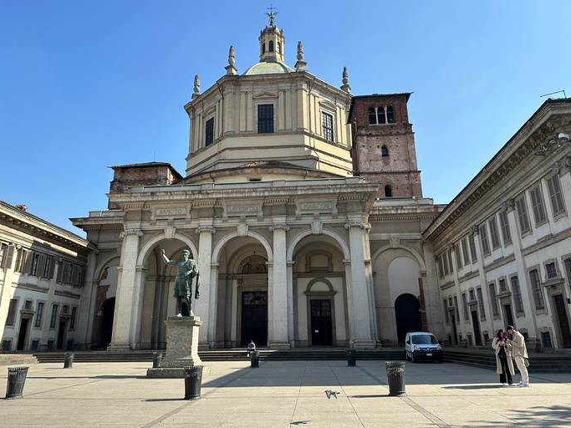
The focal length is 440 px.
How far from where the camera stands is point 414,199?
34671 mm

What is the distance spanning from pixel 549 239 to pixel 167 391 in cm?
1574

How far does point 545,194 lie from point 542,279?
3.62 meters

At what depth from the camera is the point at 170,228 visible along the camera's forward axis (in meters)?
28.7

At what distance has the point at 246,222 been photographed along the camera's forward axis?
28.3 metres

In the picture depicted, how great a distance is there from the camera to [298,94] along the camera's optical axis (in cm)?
3777

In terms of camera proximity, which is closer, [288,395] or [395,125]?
[288,395]

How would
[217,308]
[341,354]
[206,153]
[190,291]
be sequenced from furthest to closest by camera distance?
[206,153] → [217,308] → [341,354] → [190,291]

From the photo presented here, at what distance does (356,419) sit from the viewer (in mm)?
7478

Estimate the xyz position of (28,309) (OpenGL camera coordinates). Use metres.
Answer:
(-17.25, -6.41, -29.03)

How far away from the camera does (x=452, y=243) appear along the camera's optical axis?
2950 cm

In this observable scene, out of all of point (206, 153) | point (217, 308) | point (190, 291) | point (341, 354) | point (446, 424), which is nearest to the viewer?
point (446, 424)

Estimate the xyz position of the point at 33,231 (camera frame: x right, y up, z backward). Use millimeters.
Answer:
(-17236, -1226, -29689)

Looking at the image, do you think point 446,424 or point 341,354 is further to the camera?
point 341,354

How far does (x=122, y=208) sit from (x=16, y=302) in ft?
29.4

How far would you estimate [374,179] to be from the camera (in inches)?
1594

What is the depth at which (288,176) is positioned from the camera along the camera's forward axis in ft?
107

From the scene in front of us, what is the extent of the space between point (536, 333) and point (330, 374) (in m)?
10.0

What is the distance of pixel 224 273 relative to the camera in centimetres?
3212

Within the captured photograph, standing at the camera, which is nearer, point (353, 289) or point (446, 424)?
point (446, 424)

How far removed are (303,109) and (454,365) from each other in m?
24.7

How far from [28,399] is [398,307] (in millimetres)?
26432

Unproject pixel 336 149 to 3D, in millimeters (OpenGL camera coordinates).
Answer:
(4491, 5724, -38703)
